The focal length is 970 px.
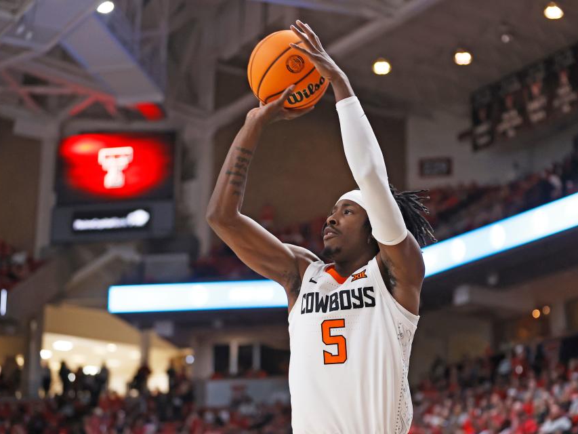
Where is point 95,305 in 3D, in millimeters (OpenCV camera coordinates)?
(-4846, 2211, 24162)

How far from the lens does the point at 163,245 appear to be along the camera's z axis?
22.9 m

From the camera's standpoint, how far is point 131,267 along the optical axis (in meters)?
22.8

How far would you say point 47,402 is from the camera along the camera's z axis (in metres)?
21.4

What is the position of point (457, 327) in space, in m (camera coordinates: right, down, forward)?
(3.82, 2.50, 22.00)

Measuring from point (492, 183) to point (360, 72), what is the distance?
12.9 ft

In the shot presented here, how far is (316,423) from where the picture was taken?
3.44m

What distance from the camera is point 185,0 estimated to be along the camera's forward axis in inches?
870

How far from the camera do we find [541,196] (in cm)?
1576

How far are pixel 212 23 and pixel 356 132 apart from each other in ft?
65.7

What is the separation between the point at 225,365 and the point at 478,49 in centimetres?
958

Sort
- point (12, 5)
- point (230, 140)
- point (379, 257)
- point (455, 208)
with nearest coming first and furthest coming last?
point (379, 257) < point (12, 5) < point (455, 208) < point (230, 140)

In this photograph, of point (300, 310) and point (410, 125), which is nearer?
point (300, 310)

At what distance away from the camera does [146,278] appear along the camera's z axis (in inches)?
836

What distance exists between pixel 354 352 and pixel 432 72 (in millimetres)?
18100

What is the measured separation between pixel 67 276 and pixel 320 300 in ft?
68.4

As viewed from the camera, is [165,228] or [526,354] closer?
[526,354]

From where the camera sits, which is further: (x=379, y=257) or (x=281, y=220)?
(x=281, y=220)

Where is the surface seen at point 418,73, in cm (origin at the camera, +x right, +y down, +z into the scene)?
(282, -313, 2111)

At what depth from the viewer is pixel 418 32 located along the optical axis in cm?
1908

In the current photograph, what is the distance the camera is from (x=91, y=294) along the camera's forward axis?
78.7 ft

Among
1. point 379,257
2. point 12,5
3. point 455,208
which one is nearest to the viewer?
point 379,257

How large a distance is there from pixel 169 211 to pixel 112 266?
315 centimetres
